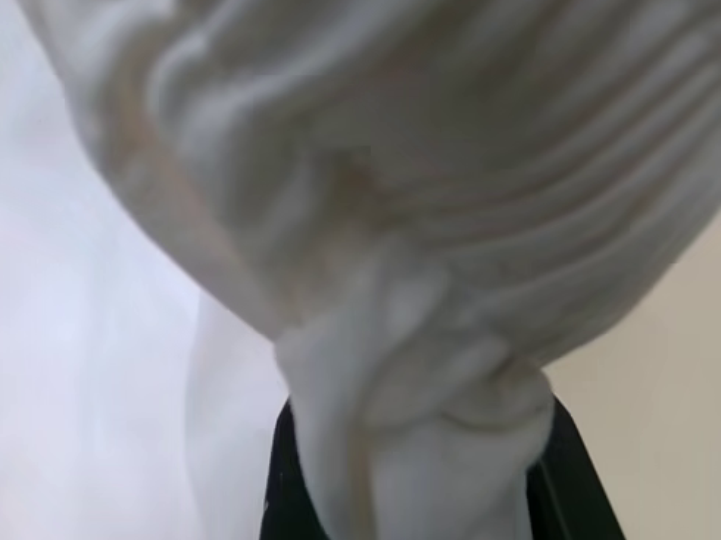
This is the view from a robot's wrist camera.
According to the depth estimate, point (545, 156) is 0.056 metres from the camera.
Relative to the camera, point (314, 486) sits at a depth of 0.063 metres.
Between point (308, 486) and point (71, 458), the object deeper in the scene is point (71, 458).
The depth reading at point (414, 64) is 0.052 metres.
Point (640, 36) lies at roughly 0.054 metres from the camera.
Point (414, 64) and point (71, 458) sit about 0.133 metres from each other.
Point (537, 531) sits 0.064 metres from the camera.
